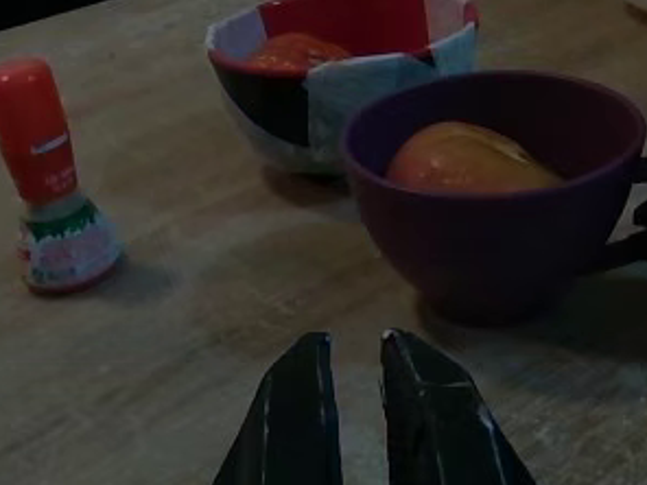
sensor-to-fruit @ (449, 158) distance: 30.0 centimetres
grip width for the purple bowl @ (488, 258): 9.8 centimetres
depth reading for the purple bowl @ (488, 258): 27.7 centimetres
